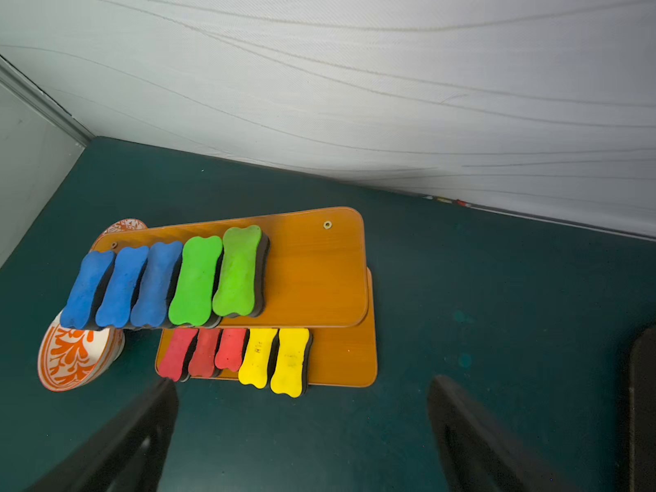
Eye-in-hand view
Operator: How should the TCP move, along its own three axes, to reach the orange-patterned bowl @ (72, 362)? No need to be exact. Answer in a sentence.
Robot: It's 31 centimeters to the left, 22 centimeters down and 21 centimeters forward.
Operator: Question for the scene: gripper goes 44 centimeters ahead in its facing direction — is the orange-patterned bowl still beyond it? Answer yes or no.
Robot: No
